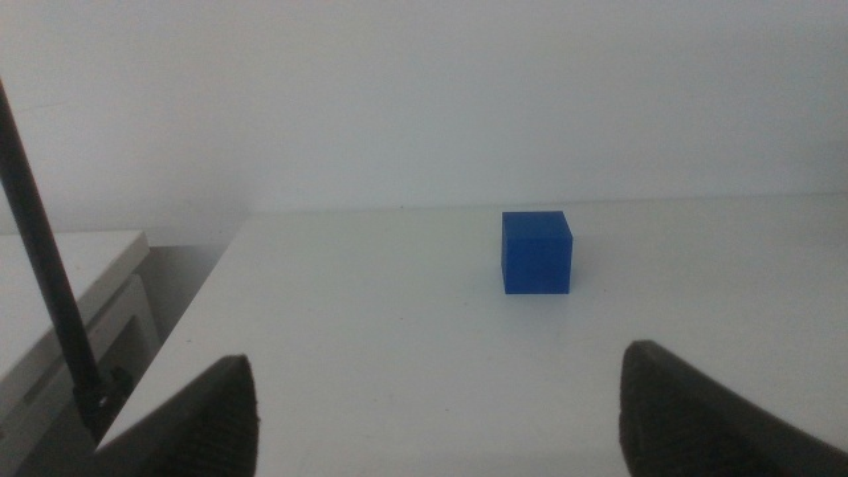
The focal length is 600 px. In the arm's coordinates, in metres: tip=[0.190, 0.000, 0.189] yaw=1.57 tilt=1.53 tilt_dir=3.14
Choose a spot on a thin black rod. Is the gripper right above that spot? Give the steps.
Thin black rod: at (19, 180)
Where the gripper would land: below the picture
Gap right in the picture ≈ -0.277 m
Gap up in the picture ≈ 0.295 m
Picture right, in the arm's axes = (cos(yaw), sin(yaw)) = (cos(1.57), sin(1.57)) = (0.001, 1.000)
Picture up, in the arm's axes = (-sin(yaw), cos(yaw)) = (-1.000, 0.001)
Move = gap right × picture right + gap up × picture up = -0.277 × (0.001, 1.000) + 0.295 × (-1.000, 0.001) = (-0.295, -0.277) m
Goal = tip + move = (0.190, 0.000) + (-0.295, -0.277) = (-0.105, -0.277) m
Length of the move = √((-0.295)² + (-0.277)²) = 0.405 m
Lined up (within 0.02 m)? 0.405 ≥ 0.02, so no
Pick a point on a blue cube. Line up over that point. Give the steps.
Blue cube: at (537, 243)
Where the gripper would land: below the picture
Gap right in the picture ≈ 0.079 m
Gap up in the picture ≈ 0.321 m
Picture right, in the arm's axes = (cos(yaw), sin(yaw)) = (cos(1.57), sin(1.57)) = (0.001, 1.000)
Picture up, in the arm's axes = (-sin(yaw), cos(yaw)) = (-1.000, 0.001)
Move = gap right × picture right + gap up × picture up = 0.079 × (0.001, 1.000) + 0.321 × (-1.000, 0.001) = (-0.321, 0.079) m
Goal = tip + move = (0.190, 0.000) + (-0.321, 0.079) = (-0.131, 0.079) m
Length of the move = √((-0.321)² + 0.079²) = 0.331 m
Lined up to begin with (within 0.02 m)? 0.331 ≥ 0.02, so no
